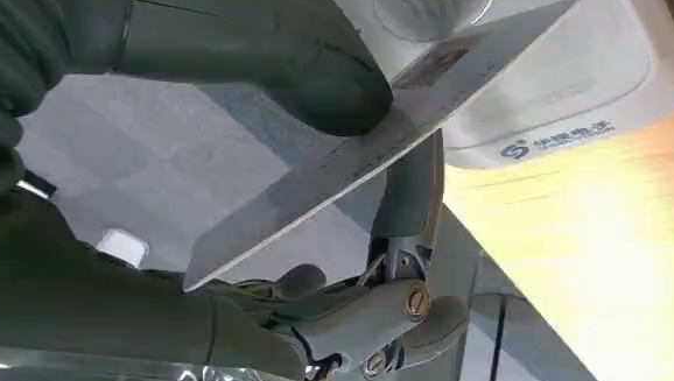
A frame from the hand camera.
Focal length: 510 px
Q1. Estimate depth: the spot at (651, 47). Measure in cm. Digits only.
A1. 11.5

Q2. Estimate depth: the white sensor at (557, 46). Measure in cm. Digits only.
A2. 12.3

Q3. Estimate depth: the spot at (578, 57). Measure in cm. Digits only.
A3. 12.3

